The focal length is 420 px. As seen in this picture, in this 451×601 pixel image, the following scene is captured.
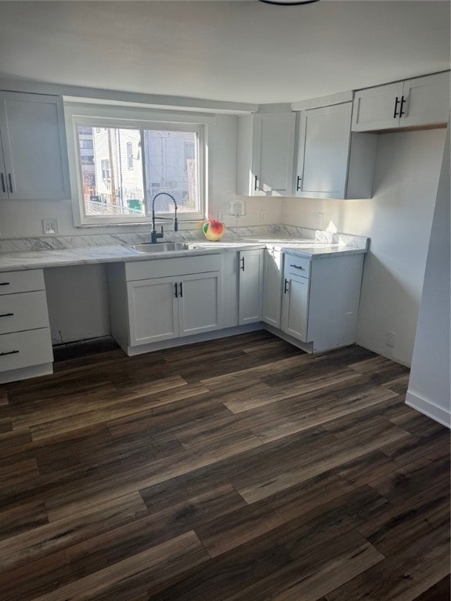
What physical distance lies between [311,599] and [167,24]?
2.40m

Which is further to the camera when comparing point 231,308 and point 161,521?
point 231,308

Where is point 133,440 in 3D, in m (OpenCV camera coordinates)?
(-0.55, 0.83, 2.51)

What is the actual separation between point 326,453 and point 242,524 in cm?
71

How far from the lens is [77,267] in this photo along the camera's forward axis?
3.73 metres

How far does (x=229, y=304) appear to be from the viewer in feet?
13.1

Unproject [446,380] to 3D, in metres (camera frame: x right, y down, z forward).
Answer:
(1.38, 0.50, 2.64)

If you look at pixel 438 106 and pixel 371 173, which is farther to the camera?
pixel 371 173

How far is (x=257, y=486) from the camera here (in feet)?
7.01

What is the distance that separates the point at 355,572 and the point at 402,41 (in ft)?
7.86

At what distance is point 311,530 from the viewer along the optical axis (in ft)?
6.15

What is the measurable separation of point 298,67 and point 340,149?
1055 millimetres

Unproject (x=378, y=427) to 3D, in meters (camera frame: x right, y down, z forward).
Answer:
(0.96, 0.80, 2.64)

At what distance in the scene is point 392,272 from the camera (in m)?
3.48

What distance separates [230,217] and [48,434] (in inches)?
109

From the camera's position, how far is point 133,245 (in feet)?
12.9

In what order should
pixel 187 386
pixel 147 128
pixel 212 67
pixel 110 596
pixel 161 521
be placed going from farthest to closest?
1. pixel 147 128
2. pixel 187 386
3. pixel 212 67
4. pixel 161 521
5. pixel 110 596

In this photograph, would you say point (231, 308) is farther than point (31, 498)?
Yes

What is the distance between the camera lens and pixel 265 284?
4086 mm

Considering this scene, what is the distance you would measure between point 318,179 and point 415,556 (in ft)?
9.53

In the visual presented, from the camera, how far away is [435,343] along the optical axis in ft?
8.70

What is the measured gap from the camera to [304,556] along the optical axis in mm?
1745

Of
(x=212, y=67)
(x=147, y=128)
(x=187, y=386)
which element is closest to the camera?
(x=212, y=67)
